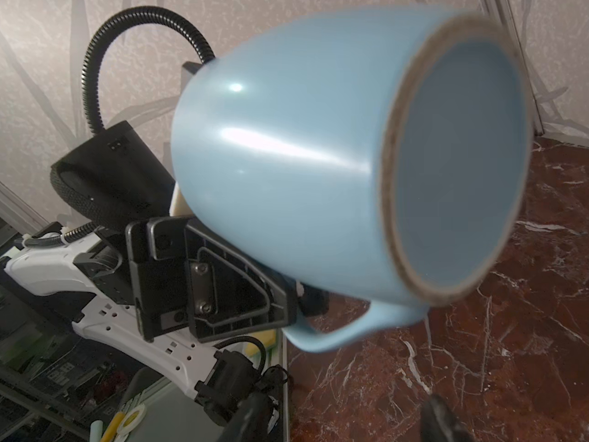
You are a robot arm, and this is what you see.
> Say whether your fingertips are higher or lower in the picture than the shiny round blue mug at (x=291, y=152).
lower
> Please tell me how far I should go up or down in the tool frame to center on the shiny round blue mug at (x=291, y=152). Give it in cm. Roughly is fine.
7 centimeters up
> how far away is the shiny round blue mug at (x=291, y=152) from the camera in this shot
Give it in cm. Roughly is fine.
7 centimeters
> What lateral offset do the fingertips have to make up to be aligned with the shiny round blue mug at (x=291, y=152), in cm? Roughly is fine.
1 centimeter to the left
